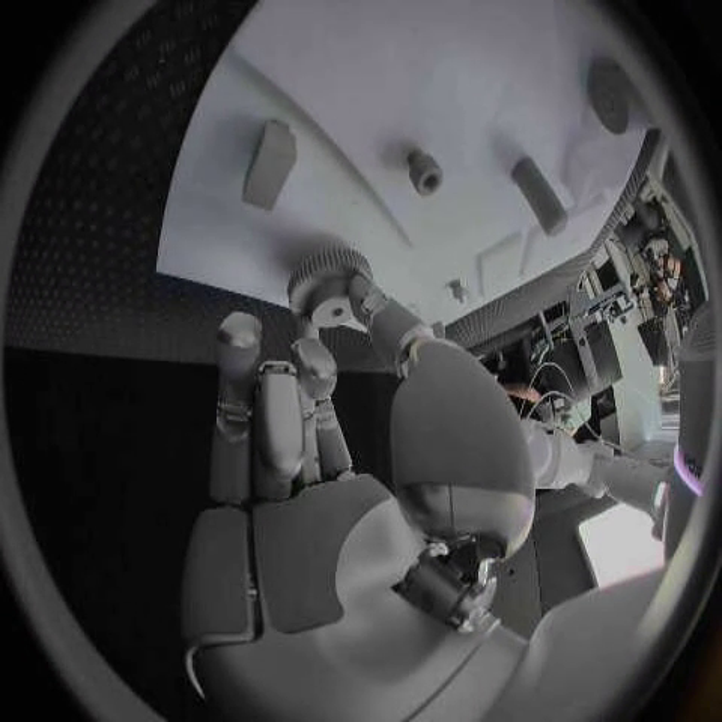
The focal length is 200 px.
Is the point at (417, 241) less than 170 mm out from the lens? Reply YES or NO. YES.
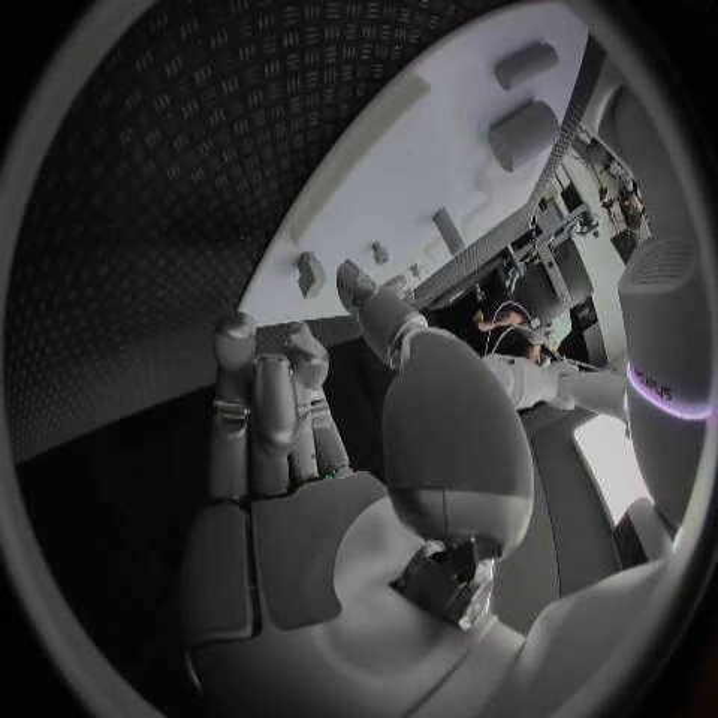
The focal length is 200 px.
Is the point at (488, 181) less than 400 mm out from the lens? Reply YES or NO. YES.
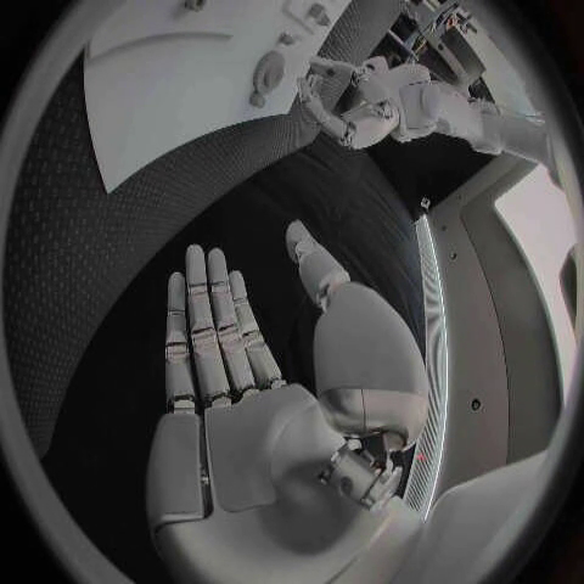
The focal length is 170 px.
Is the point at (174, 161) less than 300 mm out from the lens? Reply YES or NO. YES.
